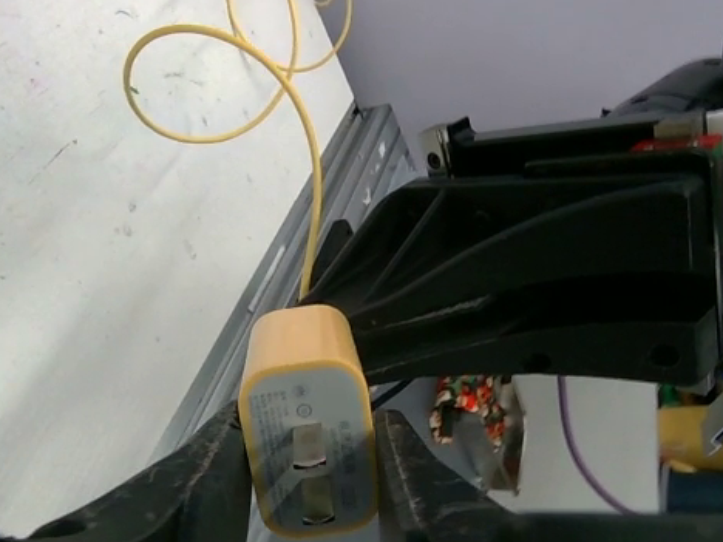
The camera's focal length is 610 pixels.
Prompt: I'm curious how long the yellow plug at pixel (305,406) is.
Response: 55 millimetres

